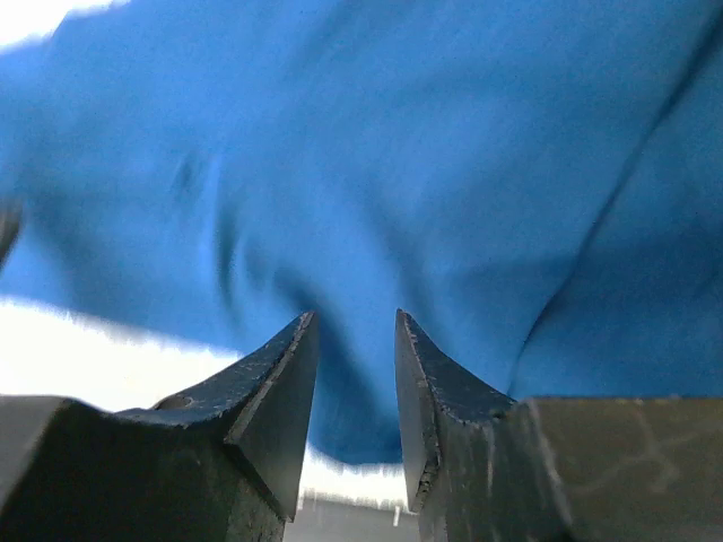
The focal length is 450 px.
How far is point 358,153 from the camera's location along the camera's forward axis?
0.181 m

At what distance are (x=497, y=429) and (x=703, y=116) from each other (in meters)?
0.130

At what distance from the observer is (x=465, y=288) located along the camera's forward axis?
0.584 ft

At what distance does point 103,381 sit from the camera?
394 mm

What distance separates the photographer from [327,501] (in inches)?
11.18

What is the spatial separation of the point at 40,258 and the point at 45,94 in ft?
0.499

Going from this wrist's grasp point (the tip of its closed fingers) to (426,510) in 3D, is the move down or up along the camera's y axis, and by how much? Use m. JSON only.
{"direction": "down", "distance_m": 0.021}

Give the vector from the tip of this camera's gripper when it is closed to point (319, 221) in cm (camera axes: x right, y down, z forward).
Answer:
(-1.8, -4.0, 5.5)

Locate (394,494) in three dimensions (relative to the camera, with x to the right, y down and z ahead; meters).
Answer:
(0.014, 0.127, 0.249)

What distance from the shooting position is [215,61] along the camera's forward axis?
19.9 centimetres

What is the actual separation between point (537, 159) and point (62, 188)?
311 millimetres

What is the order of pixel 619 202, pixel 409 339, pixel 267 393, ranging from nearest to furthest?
pixel 267 393
pixel 409 339
pixel 619 202

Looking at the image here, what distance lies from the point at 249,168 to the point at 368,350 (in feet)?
0.345

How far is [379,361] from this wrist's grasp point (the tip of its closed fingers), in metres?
0.067

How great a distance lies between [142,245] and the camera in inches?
11.04

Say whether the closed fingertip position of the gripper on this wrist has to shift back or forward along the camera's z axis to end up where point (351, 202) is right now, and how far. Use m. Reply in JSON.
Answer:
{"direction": "forward", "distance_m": 0.041}

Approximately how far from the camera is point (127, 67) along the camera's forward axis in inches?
9.09

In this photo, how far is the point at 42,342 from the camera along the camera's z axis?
0.438m

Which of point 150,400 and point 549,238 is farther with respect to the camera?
point 150,400

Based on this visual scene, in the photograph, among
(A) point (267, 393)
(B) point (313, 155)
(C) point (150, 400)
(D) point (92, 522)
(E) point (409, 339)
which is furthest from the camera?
(C) point (150, 400)

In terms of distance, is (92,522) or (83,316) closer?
(92,522)

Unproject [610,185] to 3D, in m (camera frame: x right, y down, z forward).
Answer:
(0.077, -0.026, 0.141)

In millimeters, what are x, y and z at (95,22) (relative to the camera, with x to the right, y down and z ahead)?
(-142, -128, 227)

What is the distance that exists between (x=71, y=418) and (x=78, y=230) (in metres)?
0.337

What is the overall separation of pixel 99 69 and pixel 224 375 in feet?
0.757

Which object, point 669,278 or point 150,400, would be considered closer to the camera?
point 669,278

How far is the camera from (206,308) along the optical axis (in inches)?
10.55
